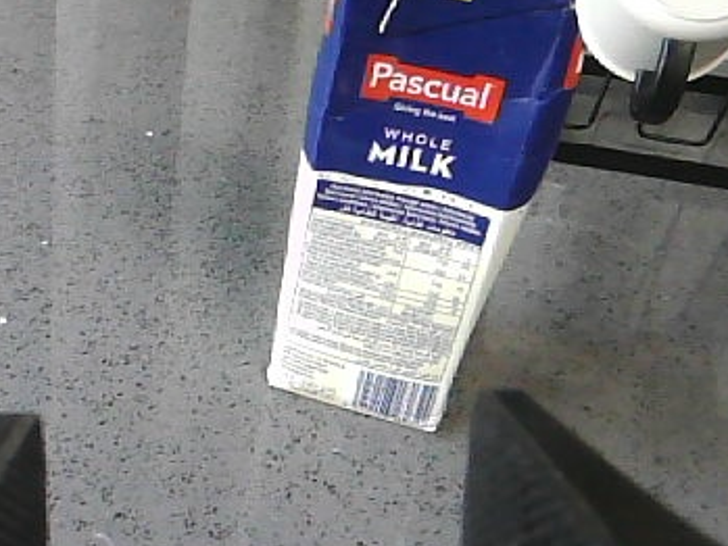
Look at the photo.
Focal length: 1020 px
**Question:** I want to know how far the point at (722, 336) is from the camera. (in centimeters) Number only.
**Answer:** 51.2

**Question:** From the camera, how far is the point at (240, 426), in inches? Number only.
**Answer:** 16.0

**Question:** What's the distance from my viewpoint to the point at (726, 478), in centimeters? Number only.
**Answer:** 43.5

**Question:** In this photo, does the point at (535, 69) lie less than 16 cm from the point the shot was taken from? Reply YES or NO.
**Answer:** NO

